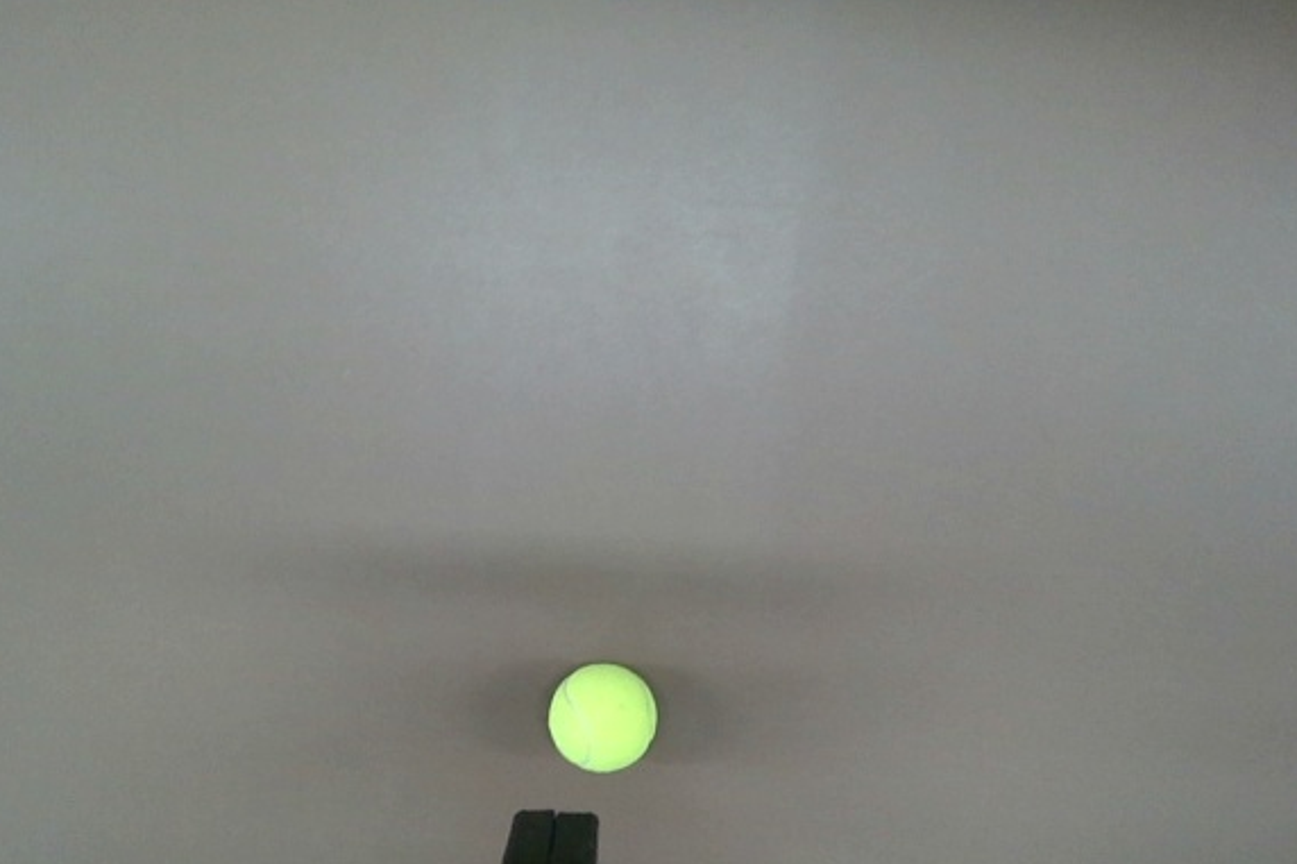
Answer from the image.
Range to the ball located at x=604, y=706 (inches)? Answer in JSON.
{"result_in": 19.7}
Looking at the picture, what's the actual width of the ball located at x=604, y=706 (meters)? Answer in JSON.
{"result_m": 0.062}
